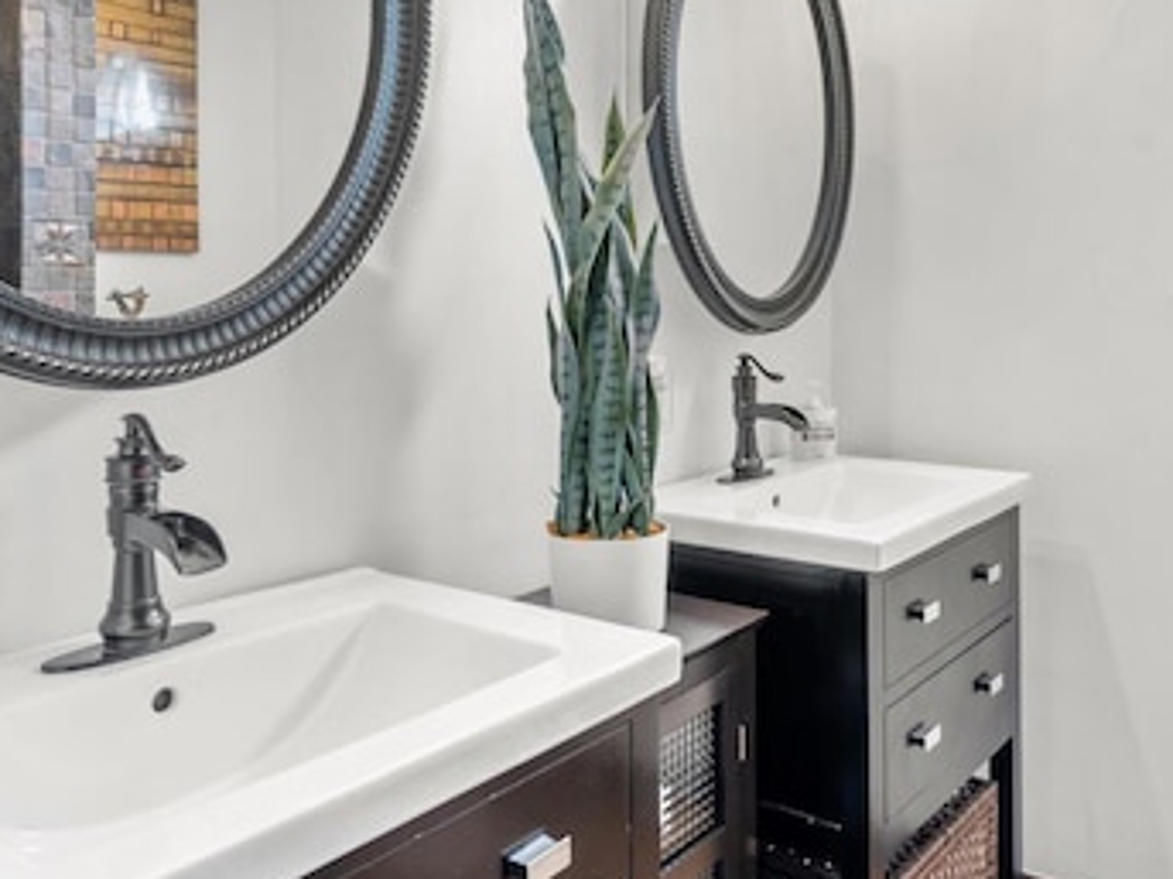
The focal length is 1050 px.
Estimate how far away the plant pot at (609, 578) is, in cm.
125.9
